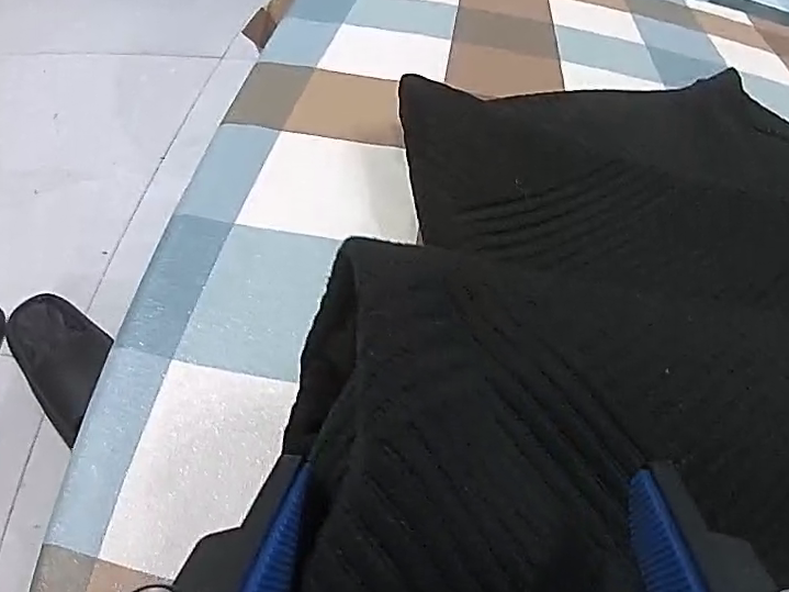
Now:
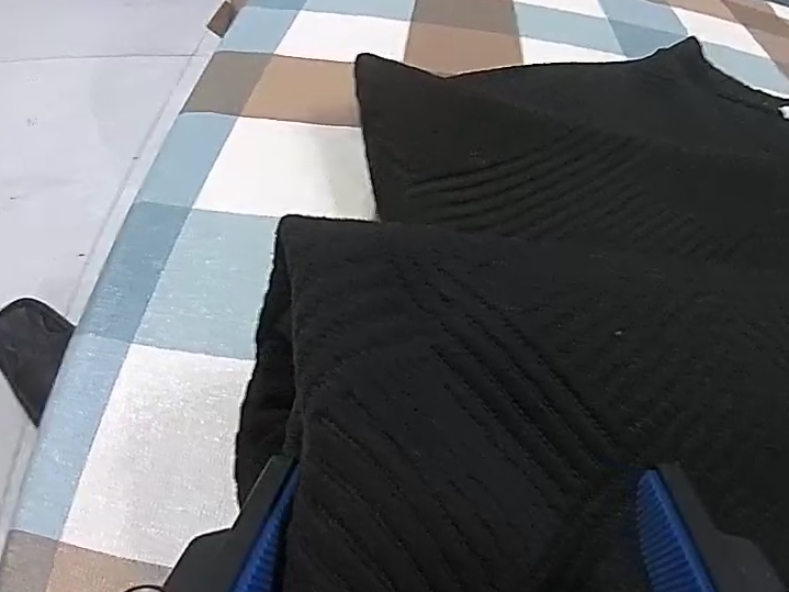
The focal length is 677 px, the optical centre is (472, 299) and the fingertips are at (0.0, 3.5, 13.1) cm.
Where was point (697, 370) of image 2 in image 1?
[739, 411]
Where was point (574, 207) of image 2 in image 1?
[614, 240]
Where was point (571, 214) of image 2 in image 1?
[611, 247]
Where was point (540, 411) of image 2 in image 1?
[592, 450]
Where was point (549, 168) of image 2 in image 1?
[589, 199]
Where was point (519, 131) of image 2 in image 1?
[560, 160]
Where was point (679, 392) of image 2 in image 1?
[723, 432]
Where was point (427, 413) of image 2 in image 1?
[479, 454]
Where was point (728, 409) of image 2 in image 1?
[768, 450]
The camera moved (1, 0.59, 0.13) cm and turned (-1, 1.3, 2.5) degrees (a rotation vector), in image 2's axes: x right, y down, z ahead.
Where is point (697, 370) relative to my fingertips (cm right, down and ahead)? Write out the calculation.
Same point in image 1: (739, 411)
Lens distortion: too large to triangulate
Depth: about 16.4 cm
Right of the camera: about 5.7 cm
Down from the camera: about 1.8 cm
From the fingertips = (right, down, depth) - fingertips = (5.7, 1.8, 16.4) - (0.0, 3.5, 13.1) = (5.7, -1.7, 3.3) cm
Between the fingers? no
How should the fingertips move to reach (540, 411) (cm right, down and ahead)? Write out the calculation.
Same point in image 1: (592, 450)
Lens distortion: too large to triangulate
Depth: about 14.2 cm
Right of the camera = (x - centre x) * depth / focal length = (540 - 472) * 14.2 / 677 = 1.4 cm
Down from the camera = (y - centre y) * depth / focal length = (411 - 299) * 14.2 / 677 = 2.3 cm
From the fingertips = (right, down, depth) - fingertips = (1.4, 2.3, 14.2) - (0.0, 3.5, 13.1) = (1.4, -1.2, 1.1) cm
Between the fingers? maybe
